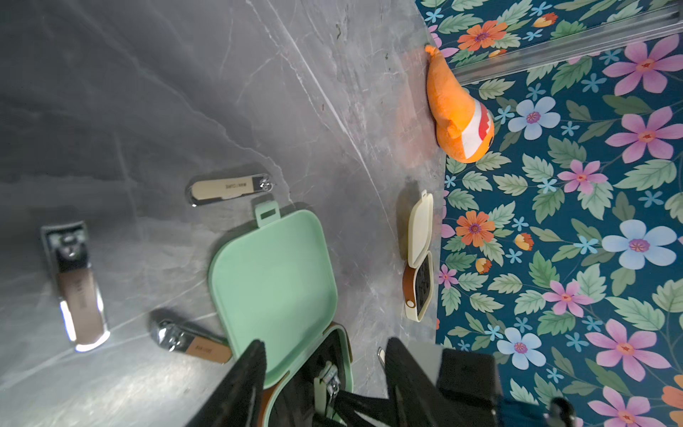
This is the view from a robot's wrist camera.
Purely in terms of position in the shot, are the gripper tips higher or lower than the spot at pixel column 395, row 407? higher
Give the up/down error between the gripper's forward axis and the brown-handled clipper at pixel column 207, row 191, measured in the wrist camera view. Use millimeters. up: 34 millimetres
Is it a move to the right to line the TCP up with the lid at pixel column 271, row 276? no
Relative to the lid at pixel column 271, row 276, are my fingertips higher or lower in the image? lower
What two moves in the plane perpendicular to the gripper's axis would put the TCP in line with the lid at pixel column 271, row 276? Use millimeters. left: 47 millimetres, down: 40 millimetres
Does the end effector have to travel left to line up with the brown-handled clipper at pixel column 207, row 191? yes
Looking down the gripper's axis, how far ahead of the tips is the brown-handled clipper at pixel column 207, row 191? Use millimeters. 74 millimetres
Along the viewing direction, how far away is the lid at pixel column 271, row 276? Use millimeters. 192 millimetres
